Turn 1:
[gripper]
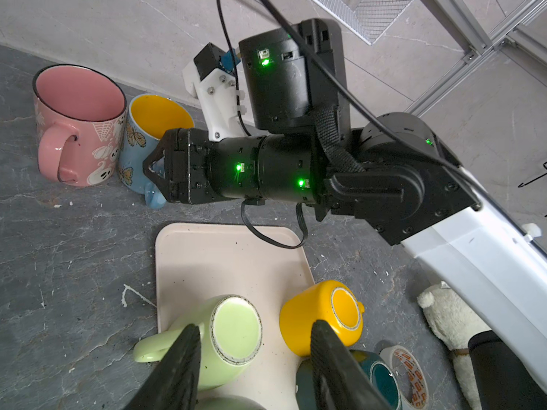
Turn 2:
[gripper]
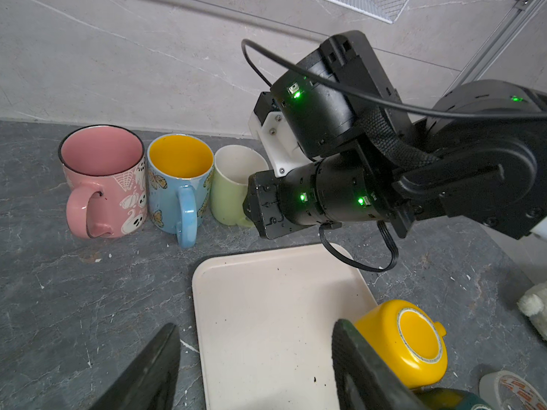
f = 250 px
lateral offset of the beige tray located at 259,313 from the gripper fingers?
0.6 cm to the right, more or less.
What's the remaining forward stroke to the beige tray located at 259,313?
17.3 cm more.
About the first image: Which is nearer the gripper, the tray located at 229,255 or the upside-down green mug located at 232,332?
The upside-down green mug, it's closer.
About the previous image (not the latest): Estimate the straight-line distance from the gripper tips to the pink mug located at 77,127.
27.9 cm.
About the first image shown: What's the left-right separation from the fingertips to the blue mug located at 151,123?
I'd say 14.9 cm to the left.
